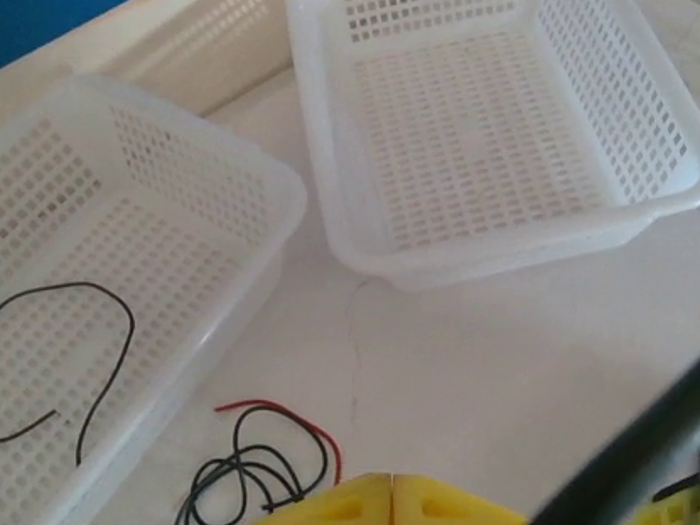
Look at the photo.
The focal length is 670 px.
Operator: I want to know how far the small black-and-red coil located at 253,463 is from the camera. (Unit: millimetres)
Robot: 462
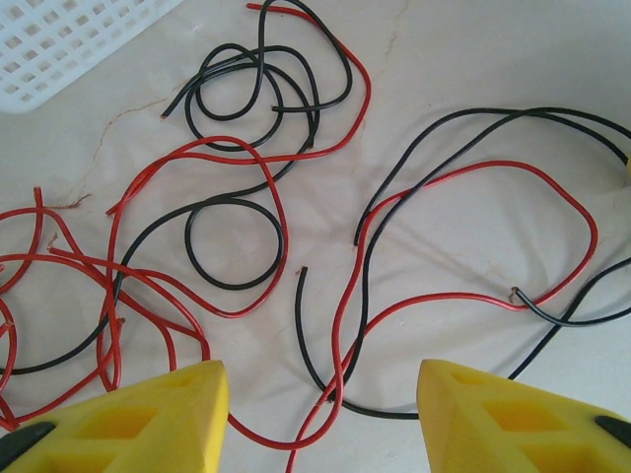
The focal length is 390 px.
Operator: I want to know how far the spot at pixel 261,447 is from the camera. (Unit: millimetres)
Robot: 206
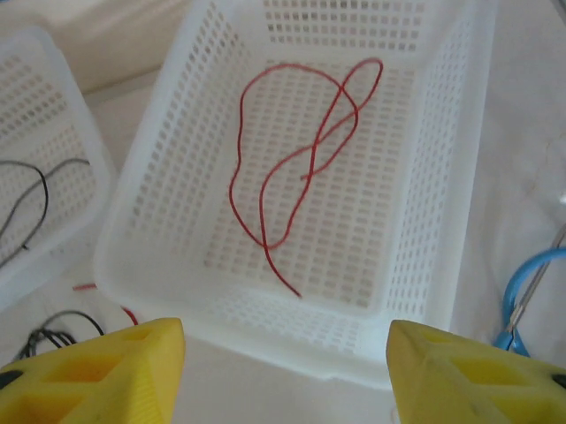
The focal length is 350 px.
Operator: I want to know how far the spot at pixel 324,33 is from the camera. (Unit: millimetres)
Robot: 377
